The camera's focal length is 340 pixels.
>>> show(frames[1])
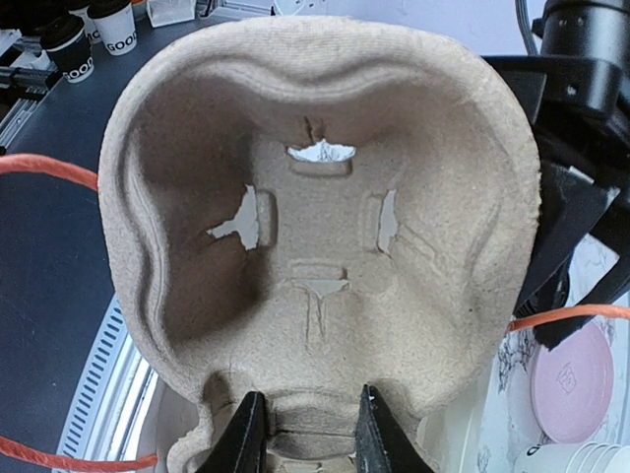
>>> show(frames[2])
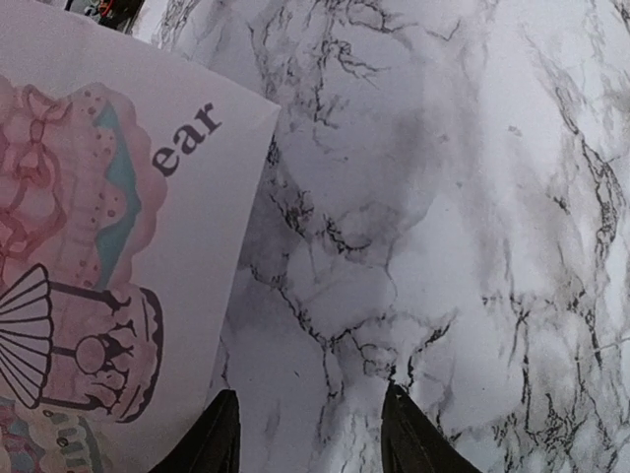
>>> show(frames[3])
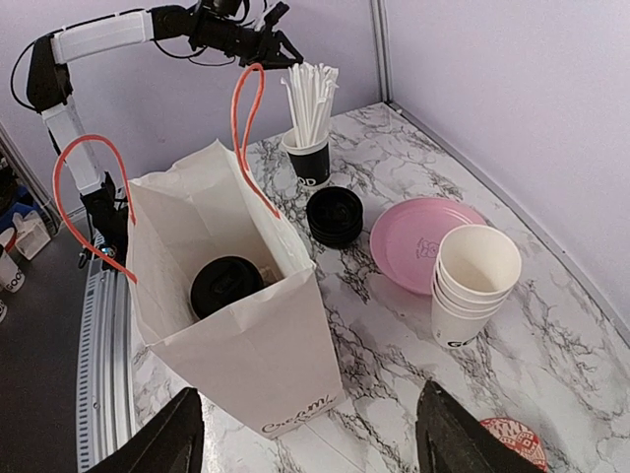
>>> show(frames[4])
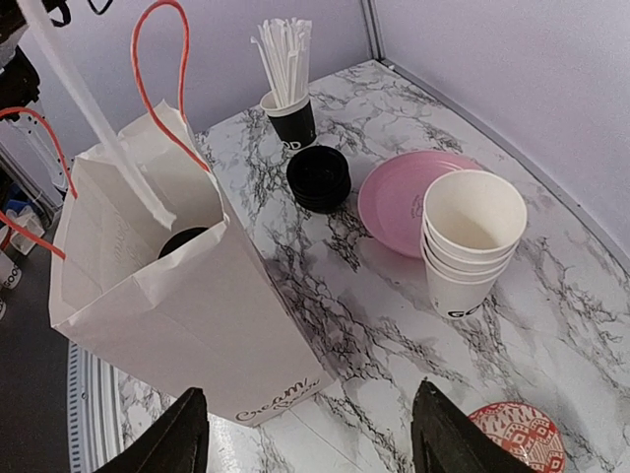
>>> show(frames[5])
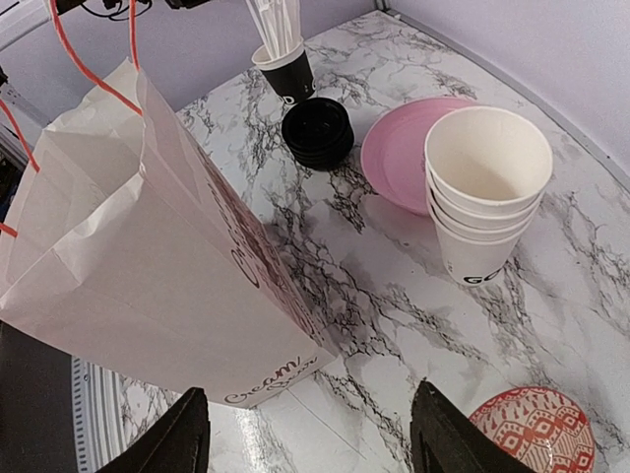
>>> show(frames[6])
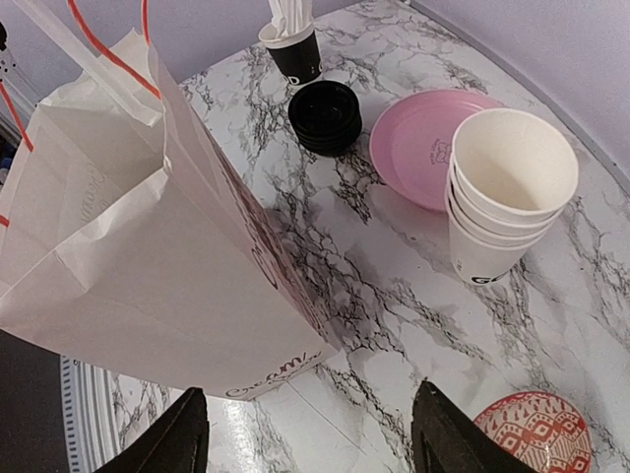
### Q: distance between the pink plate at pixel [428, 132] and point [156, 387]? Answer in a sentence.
The vector from the pink plate at pixel [428, 132] to point [156, 387] has a length of 46.3 centimeters.

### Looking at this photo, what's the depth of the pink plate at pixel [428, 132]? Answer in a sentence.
The picture puts the pink plate at pixel [428, 132] at a depth of 40.7 centimeters.

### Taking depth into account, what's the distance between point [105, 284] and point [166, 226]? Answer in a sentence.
The actual distance between point [105, 284] and point [166, 226] is close to 3.6 centimeters.

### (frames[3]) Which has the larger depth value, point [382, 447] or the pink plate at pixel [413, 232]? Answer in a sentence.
Between point [382, 447] and the pink plate at pixel [413, 232], the more distant from the lens is the pink plate at pixel [413, 232].

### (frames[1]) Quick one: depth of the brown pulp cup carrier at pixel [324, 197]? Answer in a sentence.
Seen from the camera, the brown pulp cup carrier at pixel [324, 197] lies at a depth of 11.2 centimeters.

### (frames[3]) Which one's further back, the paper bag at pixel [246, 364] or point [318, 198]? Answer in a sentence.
As for the paper bag at pixel [246, 364] and point [318, 198], the farther away is point [318, 198].

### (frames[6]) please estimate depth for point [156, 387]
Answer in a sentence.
Along the camera's viewing axis, point [156, 387] is 35.0 centimeters out.

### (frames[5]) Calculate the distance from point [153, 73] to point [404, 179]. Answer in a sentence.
Between point [153, 73] and point [404, 179], the distance is 65.5 centimeters.

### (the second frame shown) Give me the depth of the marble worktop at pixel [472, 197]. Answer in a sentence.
From where the picture was taken, the marble worktop at pixel [472, 197] is about 11.0 centimeters away.

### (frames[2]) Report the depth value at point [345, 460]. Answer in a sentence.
The depth of point [345, 460] is 11.0 centimeters.

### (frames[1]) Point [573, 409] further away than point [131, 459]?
Yes.

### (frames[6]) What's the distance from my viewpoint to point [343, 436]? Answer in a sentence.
Along the camera's viewing axis, point [343, 436] is 27.5 centimeters out.

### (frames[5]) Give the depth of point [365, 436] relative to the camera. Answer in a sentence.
Point [365, 436] sits 27.0 centimeters from the camera.

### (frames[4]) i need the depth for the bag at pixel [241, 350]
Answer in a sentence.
Along the camera's viewing axis, the bag at pixel [241, 350] is 22.3 centimeters out.

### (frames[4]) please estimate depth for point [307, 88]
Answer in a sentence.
In camera coordinates, point [307, 88] has a depth of 53.2 centimeters.

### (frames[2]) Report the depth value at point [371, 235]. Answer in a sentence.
Point [371, 235] sits 12.3 centimeters from the camera.

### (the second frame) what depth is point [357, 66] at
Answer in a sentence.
Along the camera's viewing axis, point [357, 66] is 13.8 centimeters out.

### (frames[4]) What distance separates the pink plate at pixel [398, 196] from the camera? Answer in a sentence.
The depth of the pink plate at pixel [398, 196] is 48.3 centimeters.

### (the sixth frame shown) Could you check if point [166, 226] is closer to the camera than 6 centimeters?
No.

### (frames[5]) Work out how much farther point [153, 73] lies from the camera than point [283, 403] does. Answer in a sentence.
Behind point [283, 403], at a greater camera distance, sits point [153, 73], by 38.6 centimeters.

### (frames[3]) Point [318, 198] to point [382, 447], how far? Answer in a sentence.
The segment joining point [318, 198] and point [382, 447] has a length of 38.3 centimeters.

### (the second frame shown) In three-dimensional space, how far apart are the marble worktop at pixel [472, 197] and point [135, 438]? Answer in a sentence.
The vector from the marble worktop at pixel [472, 197] to point [135, 438] has a length of 12.9 centimeters.

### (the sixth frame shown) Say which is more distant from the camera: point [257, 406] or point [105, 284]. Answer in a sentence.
Out of point [257, 406] and point [105, 284], the one further from the camera is point [257, 406].

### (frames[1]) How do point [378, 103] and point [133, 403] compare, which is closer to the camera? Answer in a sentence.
Depth-wise, of point [378, 103] and point [133, 403], the nearer is point [378, 103].

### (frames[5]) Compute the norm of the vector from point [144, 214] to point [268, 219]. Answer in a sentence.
As the crow flies, point [144, 214] to point [268, 219] is 32.9 centimeters.

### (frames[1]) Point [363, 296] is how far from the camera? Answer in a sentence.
Along the camera's viewing axis, point [363, 296] is 11.7 centimeters out.

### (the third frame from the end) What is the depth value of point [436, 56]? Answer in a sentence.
Point [436, 56] lies at roughly 60.0 centimeters from the camera.

